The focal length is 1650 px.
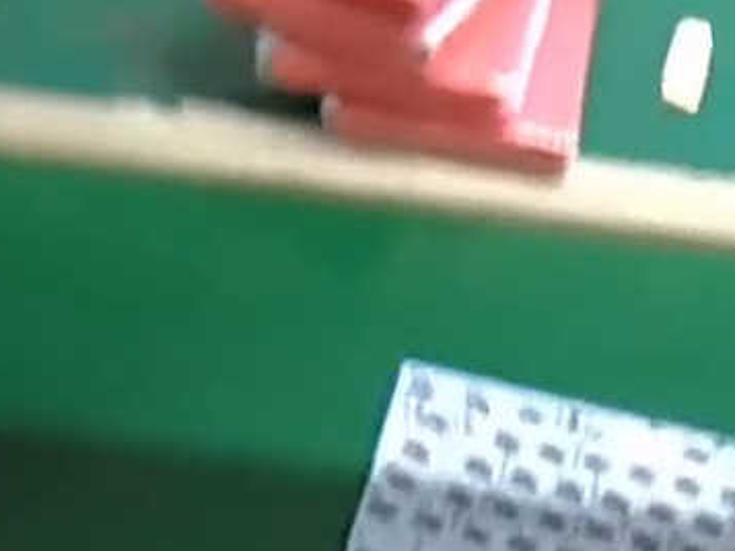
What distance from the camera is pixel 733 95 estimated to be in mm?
1018

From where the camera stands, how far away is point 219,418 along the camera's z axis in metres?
0.97

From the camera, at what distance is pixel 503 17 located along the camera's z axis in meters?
0.82

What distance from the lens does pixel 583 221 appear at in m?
0.85

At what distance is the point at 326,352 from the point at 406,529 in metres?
0.32

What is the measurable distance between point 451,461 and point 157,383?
12.49 inches

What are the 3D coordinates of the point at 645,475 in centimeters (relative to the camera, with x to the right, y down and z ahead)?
(11.6, 8.4, 69.5)

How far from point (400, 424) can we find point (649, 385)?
320 mm

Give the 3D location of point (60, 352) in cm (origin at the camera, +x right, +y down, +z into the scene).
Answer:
(-17.7, 4.4, 94.2)

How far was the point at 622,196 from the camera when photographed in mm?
851

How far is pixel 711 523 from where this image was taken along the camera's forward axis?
676 millimetres

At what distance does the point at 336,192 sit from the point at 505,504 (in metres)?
0.24

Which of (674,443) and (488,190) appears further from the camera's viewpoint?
(488,190)

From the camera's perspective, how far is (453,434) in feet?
2.29

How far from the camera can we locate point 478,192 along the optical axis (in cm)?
85.4

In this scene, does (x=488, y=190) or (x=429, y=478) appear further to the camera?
(x=488, y=190)

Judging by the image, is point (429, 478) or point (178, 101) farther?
point (178, 101)

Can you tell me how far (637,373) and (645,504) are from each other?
0.992 feet

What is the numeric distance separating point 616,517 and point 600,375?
0.997 ft

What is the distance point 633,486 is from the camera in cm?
68.8

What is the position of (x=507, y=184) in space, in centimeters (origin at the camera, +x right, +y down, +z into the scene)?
(7.1, -4.6, 84.9)
